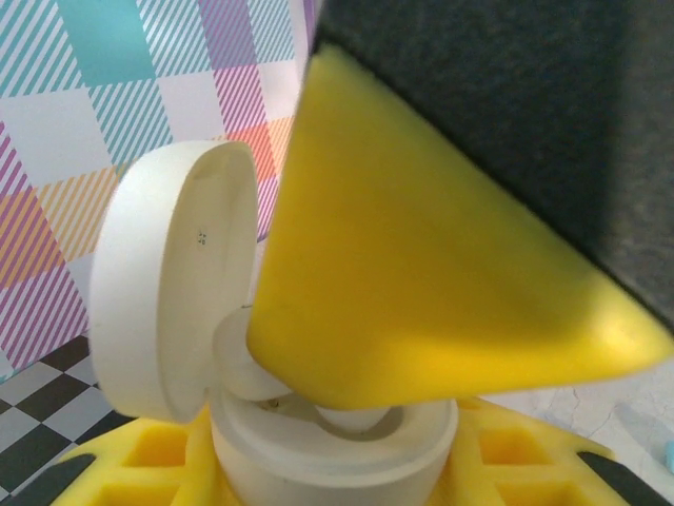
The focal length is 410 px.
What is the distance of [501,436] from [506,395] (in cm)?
29.8

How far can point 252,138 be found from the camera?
655mm

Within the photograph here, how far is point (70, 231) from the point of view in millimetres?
464

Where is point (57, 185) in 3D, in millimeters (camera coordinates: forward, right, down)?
(445, -298, -75)

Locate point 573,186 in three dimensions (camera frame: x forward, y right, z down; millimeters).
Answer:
(29, 17, -5)

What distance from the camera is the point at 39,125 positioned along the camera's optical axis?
16.65 inches

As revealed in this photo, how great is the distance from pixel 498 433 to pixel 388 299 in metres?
0.044

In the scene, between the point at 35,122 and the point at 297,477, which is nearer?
the point at 297,477

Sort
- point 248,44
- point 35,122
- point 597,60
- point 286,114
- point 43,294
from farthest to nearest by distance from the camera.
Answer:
1. point 286,114
2. point 248,44
3. point 43,294
4. point 35,122
5. point 597,60

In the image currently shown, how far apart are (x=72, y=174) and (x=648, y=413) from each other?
1.901 ft

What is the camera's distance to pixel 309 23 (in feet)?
2.330

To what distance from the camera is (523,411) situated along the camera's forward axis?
312 mm

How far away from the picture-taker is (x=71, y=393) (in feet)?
1.058

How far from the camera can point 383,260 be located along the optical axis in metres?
0.035

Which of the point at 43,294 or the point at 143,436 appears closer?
the point at 143,436

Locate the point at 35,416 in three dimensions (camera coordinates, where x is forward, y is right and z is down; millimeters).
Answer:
(304, -220, 121)

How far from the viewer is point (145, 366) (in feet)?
0.146

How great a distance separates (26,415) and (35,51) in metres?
0.347

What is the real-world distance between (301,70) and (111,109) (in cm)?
35.1

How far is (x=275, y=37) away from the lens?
654 millimetres

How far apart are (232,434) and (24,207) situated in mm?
486

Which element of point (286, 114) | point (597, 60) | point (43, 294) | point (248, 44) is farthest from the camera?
point (286, 114)

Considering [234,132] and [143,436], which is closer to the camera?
[143,436]
